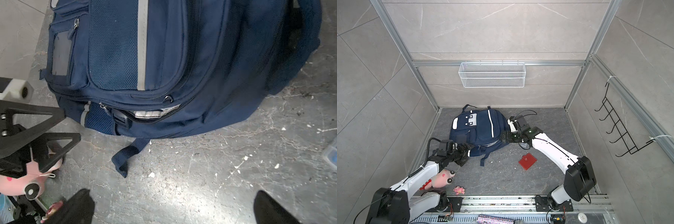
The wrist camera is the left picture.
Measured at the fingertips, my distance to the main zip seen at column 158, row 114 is 12 cm.
